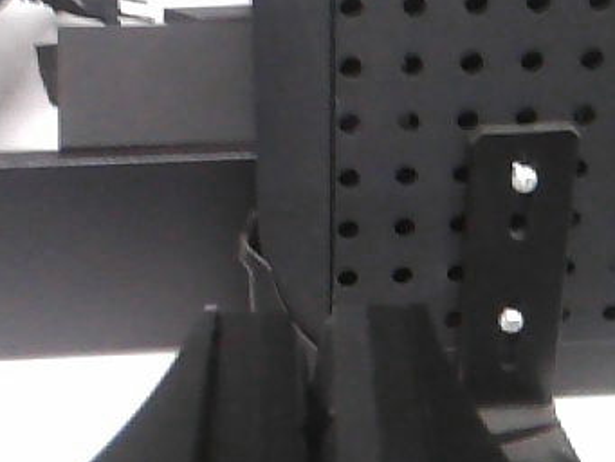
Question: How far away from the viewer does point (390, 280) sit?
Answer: Around 25.9cm.

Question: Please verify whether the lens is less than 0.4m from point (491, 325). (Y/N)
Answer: Y.

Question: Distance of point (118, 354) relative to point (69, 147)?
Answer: Around 7.4cm.

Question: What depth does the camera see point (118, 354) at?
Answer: Around 30.6cm.

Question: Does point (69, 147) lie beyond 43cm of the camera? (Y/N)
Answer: N.

